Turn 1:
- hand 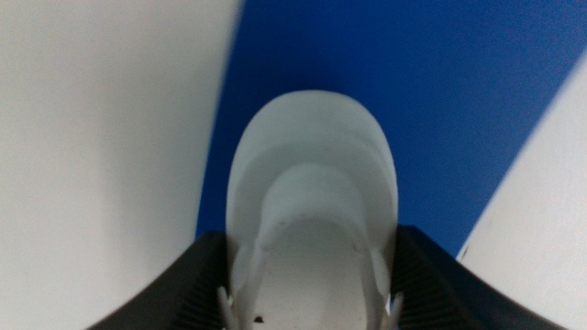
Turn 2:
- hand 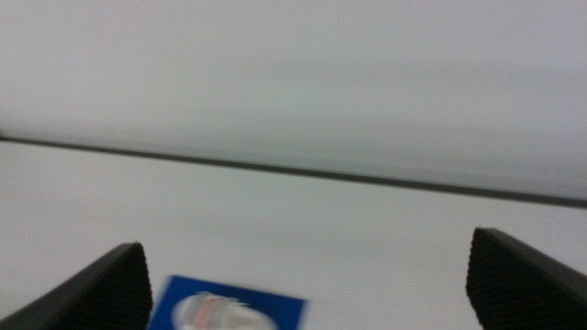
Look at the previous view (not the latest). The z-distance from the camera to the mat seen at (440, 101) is 12 cm.
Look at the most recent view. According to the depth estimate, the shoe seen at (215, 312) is 51 cm from the camera.
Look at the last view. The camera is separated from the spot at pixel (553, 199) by 69 cm.
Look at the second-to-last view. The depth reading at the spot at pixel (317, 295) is 11 cm.
